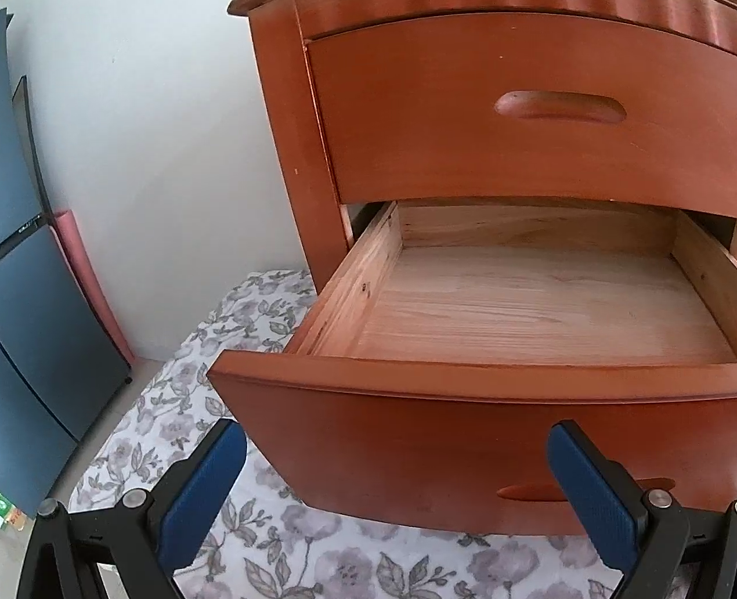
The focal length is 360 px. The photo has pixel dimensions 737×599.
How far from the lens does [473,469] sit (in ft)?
0.472

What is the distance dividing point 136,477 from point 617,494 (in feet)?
1.926

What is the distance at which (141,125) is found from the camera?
0.734m

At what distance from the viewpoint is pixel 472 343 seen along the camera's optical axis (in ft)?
0.904

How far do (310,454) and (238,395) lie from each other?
50 mm

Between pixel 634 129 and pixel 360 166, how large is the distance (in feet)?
0.730

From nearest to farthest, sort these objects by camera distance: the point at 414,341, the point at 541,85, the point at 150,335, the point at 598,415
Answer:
1. the point at 598,415
2. the point at 541,85
3. the point at 414,341
4. the point at 150,335

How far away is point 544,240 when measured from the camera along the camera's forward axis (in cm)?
37.1

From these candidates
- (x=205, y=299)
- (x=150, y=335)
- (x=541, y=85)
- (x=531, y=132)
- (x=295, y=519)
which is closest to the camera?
(x=541, y=85)

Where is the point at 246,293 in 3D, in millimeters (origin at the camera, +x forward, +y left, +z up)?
(793, 283, 16)

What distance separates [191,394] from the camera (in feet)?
1.776

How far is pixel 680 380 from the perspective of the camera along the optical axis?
92mm

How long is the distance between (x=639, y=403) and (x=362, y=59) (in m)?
0.275

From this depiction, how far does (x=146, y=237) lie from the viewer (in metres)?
0.966

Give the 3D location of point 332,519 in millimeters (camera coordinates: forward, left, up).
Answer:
(331, 43, -236)

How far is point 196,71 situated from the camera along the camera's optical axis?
0.618 metres

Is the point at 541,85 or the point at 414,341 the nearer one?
the point at 541,85

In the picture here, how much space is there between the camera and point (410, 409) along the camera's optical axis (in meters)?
0.128

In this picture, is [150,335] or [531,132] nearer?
[531,132]

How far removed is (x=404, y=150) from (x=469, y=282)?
15.0 cm

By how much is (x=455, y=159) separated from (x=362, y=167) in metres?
0.075

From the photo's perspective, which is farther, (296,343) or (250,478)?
(250,478)

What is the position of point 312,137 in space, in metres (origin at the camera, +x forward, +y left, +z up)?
(0.272, 0.048, 0.134)
